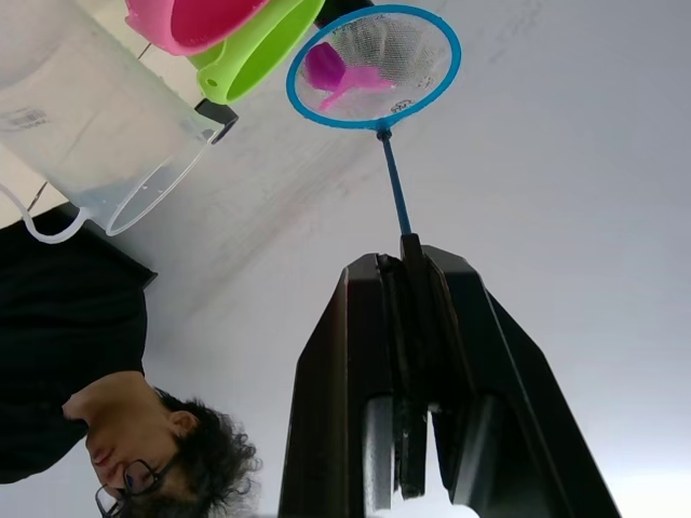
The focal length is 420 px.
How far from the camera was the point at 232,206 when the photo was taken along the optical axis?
906 mm

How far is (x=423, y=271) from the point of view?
79 mm

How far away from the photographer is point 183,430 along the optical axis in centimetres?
79.4

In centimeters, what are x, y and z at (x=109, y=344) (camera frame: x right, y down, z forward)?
(-48.2, 18.3, 85.8)

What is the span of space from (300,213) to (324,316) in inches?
32.60

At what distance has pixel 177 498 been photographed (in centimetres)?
71.8

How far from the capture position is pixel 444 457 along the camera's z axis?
0.218 feet

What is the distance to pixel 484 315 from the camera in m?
0.07

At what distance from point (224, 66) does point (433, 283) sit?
0.21m

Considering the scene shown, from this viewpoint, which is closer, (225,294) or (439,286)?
(439,286)

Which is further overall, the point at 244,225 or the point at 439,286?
the point at 244,225

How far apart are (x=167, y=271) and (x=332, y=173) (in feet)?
1.41

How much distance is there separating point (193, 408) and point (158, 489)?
0.16 m

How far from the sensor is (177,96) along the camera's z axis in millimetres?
235

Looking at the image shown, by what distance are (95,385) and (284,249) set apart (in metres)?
0.46

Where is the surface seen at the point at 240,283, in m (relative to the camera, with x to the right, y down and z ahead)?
(-0.233, 0.062, 0.940)

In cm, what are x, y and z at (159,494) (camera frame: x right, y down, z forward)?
(-31.6, 40.7, 71.0)

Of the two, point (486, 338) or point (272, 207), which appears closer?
point (486, 338)

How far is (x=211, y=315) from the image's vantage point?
95.8 centimetres

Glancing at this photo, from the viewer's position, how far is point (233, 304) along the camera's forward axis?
0.95 m
